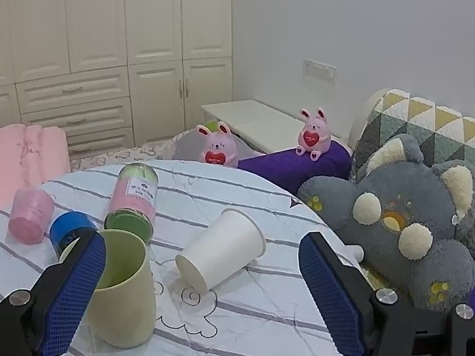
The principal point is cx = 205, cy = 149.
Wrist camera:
Determine the vector, in millimetres, from the camera's origin to the grey plush bear, with components along x right, y up, z backward.
532, -141, -641
Roughly where is the white paper cup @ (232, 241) relative to the camera, in millimetres? Use x right, y up, z backward for the axes and give x, y, z.
35, -92, -324
